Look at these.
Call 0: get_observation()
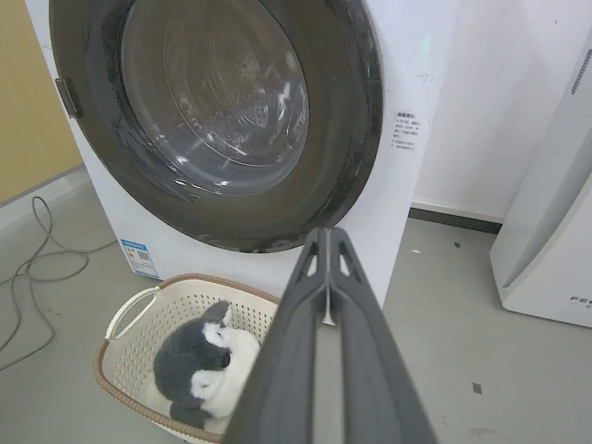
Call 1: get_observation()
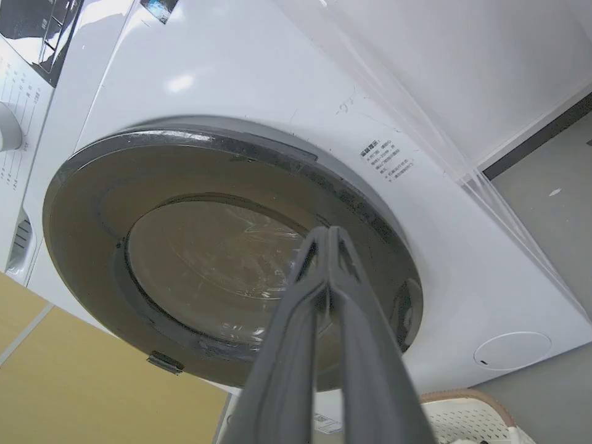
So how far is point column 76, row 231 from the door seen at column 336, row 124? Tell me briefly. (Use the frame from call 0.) 97.0 cm
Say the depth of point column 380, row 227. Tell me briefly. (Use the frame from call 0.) Roughly 46.6 cm from the viewpoint.
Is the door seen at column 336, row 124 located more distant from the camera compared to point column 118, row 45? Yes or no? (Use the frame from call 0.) No.
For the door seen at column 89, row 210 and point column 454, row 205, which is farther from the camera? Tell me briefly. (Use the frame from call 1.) The door seen at column 89, row 210 is farther.
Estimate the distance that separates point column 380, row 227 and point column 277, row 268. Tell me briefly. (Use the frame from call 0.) Around 23.0 cm.
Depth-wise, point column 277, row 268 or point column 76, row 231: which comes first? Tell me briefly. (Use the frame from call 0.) Pretty sure it's point column 277, row 268.
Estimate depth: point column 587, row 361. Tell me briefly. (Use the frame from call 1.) Maybe 41.6 cm.
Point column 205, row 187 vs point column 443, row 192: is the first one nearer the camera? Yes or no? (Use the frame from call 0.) Yes.
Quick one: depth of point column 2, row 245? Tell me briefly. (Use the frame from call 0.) Roughly 93.9 cm from the viewpoint.
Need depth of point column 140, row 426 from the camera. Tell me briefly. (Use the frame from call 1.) The camera is 97.5 cm from point column 140, row 426.
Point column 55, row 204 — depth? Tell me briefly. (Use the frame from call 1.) About 35.4 cm.
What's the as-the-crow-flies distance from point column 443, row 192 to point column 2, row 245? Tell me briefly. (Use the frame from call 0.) My estimate is 134.3 cm.
